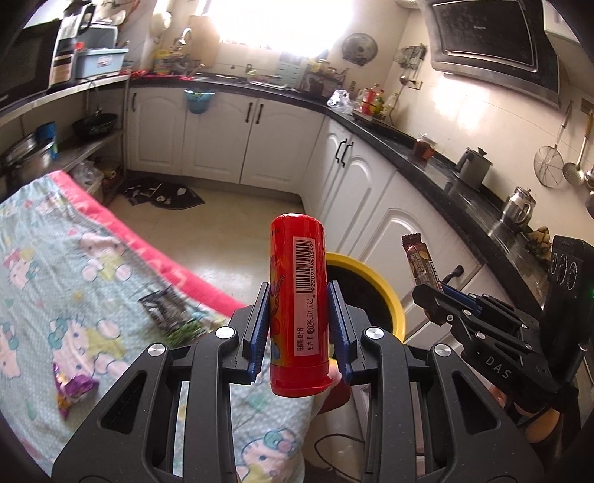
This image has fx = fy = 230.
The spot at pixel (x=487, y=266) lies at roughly 30.9 centimeters from the camera.
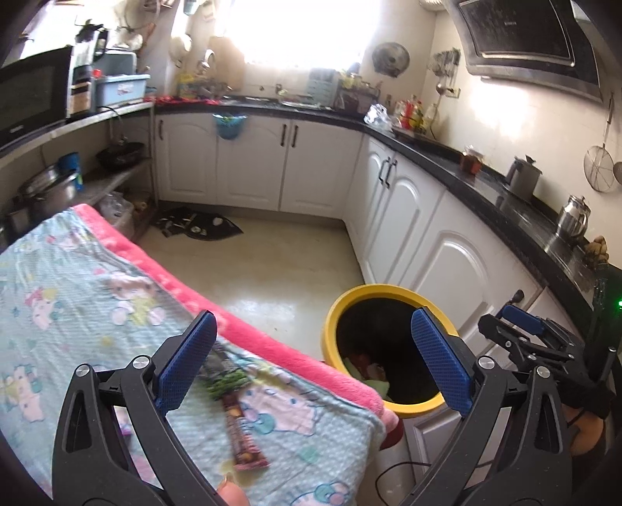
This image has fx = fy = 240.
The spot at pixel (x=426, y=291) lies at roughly 62.3 centimeters from the camera.
